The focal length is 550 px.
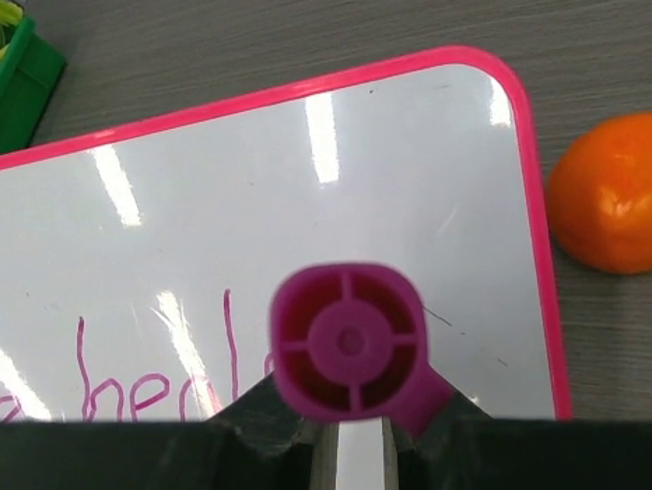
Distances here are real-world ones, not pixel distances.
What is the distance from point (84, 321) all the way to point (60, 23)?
62.6 centimetres

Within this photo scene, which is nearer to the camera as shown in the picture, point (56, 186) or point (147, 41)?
point (56, 186)

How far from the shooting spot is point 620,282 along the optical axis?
0.899ft

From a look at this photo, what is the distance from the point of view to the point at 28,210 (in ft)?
0.778

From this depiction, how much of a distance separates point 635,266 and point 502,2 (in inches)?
9.07

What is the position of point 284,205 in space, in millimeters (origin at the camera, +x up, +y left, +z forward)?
(14, 15, 200)

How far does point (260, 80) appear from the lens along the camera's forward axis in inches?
19.20

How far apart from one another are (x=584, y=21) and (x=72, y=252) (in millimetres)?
330

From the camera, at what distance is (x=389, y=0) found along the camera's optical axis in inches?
17.52

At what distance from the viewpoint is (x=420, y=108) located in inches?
7.08

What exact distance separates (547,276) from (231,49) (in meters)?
0.431

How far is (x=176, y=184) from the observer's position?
8.37 inches

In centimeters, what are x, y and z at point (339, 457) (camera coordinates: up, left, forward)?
(-8.0, -0.5, 20.5)

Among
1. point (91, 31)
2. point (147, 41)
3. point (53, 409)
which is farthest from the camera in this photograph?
point (91, 31)

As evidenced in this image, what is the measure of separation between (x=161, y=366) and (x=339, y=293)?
0.187 m

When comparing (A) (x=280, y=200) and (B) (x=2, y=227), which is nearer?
(A) (x=280, y=200)

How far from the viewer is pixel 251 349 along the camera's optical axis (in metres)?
0.221

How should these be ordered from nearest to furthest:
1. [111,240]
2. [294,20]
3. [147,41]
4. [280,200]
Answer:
[280,200] < [111,240] < [294,20] < [147,41]

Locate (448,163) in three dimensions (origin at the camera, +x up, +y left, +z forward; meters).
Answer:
(0.027, -0.041, 0.180)

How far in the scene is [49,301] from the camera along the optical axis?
0.809ft

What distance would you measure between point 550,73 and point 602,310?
0.526 feet

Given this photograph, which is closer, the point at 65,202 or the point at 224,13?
the point at 65,202

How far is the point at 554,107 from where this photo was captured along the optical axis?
33.3 centimetres
